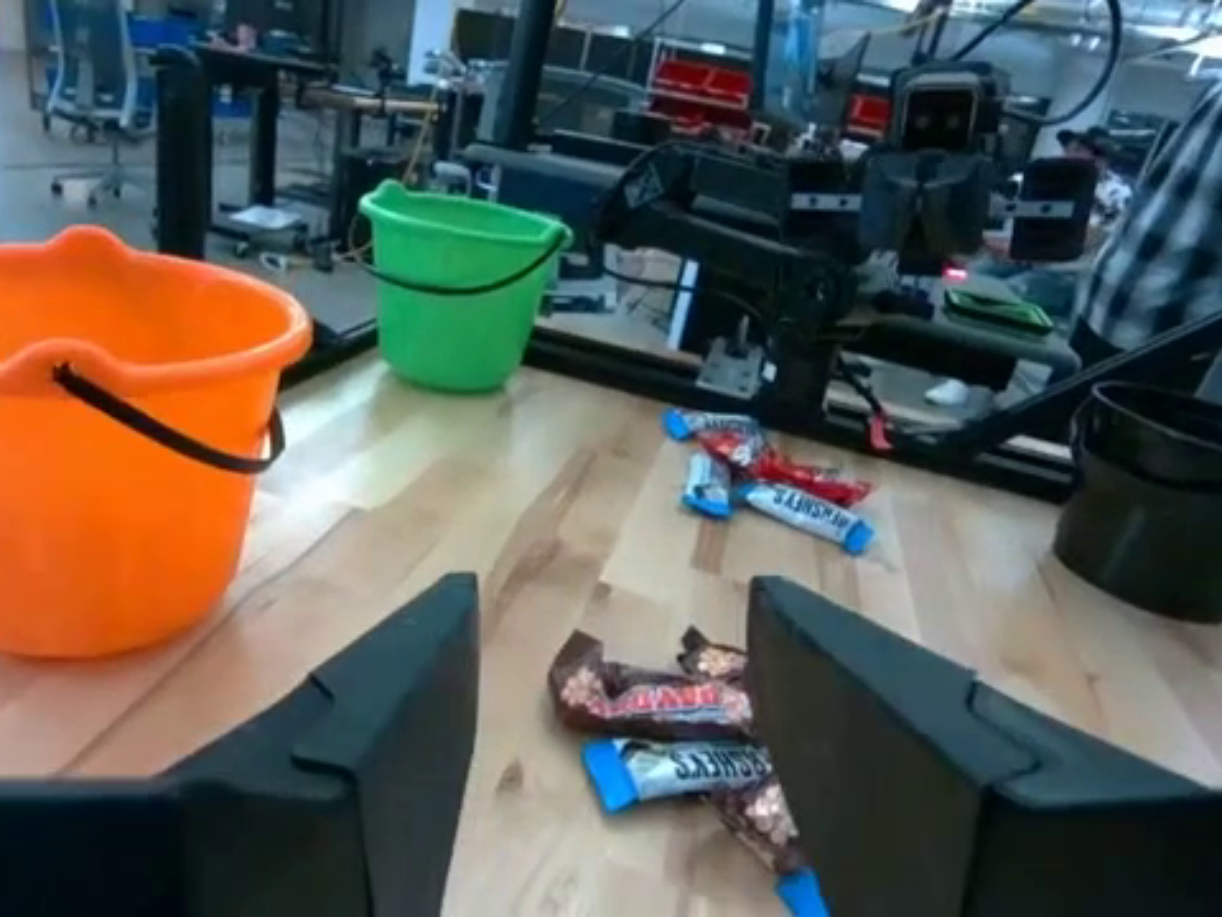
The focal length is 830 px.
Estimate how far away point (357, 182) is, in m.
3.90
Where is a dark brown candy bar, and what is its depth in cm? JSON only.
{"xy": [622, 701], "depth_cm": 33.5}
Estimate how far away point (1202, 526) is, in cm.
49.9
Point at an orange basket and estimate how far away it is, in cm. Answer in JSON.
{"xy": [62, 368], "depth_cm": 23.7}
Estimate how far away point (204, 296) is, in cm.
37.2
